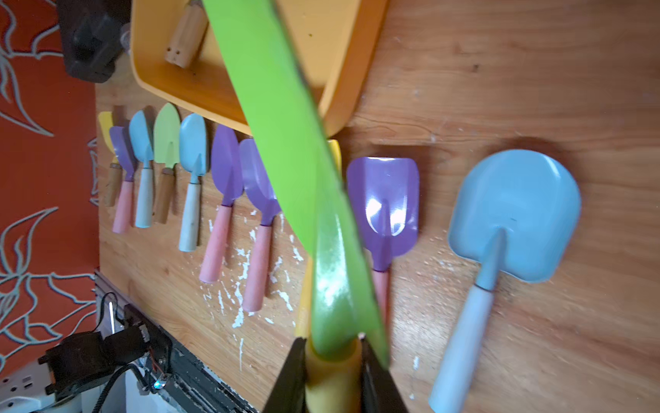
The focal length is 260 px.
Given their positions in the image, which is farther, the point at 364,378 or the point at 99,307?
the point at 99,307

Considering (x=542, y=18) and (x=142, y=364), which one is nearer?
(x=542, y=18)

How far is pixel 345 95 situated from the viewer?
22.0 cm

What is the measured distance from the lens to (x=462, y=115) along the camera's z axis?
21.1 cm

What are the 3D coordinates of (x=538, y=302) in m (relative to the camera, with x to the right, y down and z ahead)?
(0.158, 0.067, 0.192)

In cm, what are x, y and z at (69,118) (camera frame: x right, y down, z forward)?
(-63.5, -20.1, 63.6)

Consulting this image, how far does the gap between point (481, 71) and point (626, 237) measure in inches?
5.64

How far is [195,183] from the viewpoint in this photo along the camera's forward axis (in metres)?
0.410

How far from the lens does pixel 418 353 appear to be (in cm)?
24.6

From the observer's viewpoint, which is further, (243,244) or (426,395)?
(243,244)

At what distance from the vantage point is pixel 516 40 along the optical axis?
188 mm

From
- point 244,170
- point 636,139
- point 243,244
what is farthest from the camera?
point 243,244

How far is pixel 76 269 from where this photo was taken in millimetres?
695

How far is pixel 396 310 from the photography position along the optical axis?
0.254 meters

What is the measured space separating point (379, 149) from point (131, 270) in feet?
2.062

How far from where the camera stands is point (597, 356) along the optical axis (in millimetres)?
176

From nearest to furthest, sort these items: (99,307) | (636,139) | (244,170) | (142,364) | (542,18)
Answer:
1. (636,139)
2. (542,18)
3. (244,170)
4. (142,364)
5. (99,307)

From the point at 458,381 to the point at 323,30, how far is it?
1.079 feet

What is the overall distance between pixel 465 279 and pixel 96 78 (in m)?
0.774

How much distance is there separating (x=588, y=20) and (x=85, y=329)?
3.651 feet

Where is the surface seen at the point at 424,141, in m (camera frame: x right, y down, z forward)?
(0.084, -0.054, 0.229)

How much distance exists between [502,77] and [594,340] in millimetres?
187

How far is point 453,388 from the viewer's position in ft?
0.668
